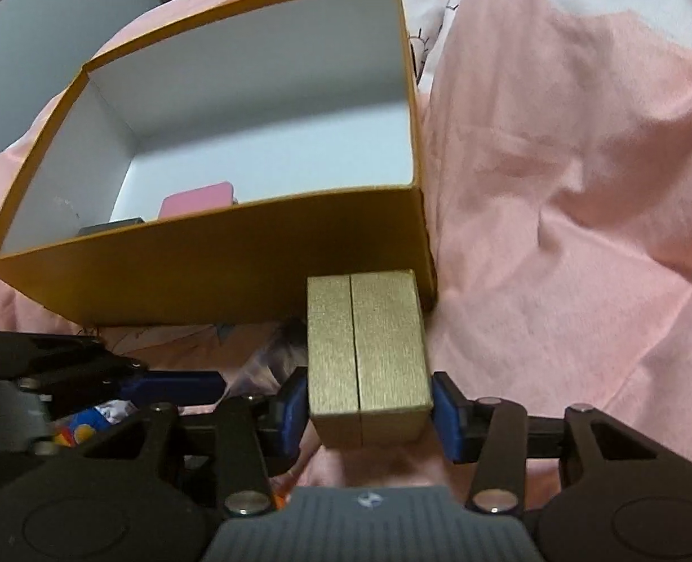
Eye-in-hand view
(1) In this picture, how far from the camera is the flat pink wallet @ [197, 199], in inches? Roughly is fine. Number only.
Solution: 12
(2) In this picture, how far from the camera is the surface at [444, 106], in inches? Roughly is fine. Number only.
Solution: 10
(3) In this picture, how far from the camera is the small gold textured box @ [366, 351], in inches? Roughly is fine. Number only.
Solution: 5
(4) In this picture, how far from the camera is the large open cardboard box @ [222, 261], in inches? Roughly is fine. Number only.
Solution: 8
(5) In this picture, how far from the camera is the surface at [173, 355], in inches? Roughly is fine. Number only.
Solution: 11
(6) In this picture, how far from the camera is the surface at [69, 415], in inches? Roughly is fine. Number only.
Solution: 6
